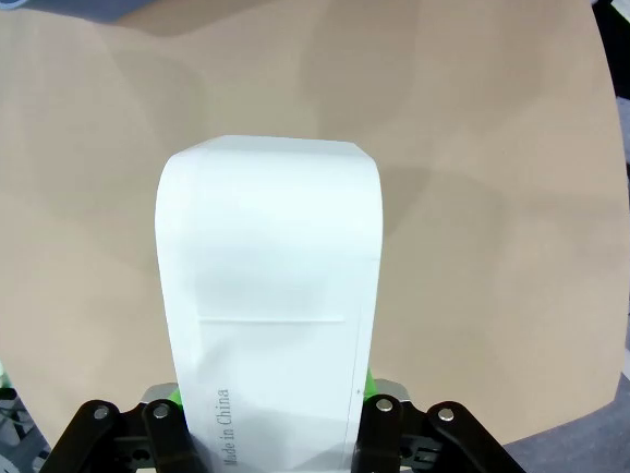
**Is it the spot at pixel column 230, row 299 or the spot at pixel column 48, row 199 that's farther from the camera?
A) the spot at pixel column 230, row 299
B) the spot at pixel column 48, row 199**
B) the spot at pixel column 48, row 199

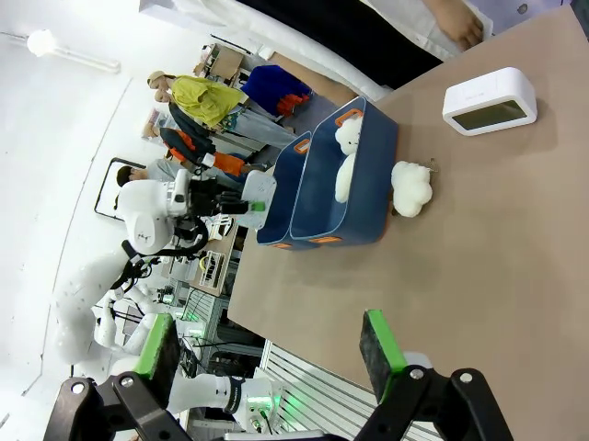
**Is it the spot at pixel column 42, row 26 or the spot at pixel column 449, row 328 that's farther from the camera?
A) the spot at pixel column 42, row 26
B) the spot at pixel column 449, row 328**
A) the spot at pixel column 42, row 26

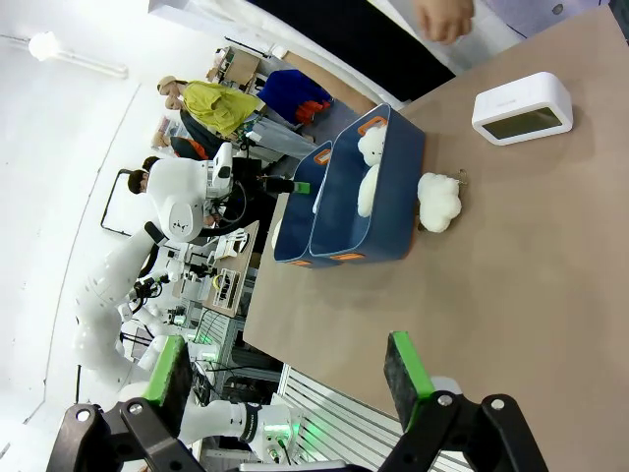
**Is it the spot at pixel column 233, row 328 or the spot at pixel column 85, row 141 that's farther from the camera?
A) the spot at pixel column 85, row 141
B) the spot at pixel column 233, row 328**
A) the spot at pixel column 85, row 141

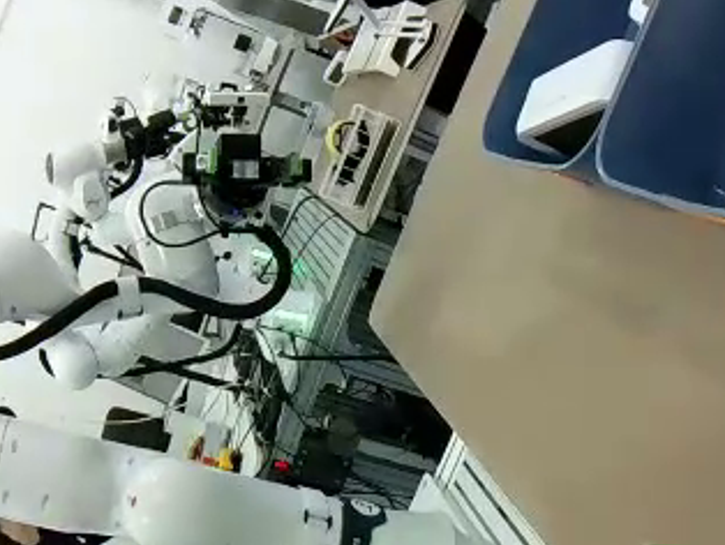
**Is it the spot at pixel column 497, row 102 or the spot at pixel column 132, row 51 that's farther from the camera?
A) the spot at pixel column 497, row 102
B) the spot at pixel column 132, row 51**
B) the spot at pixel column 132, row 51

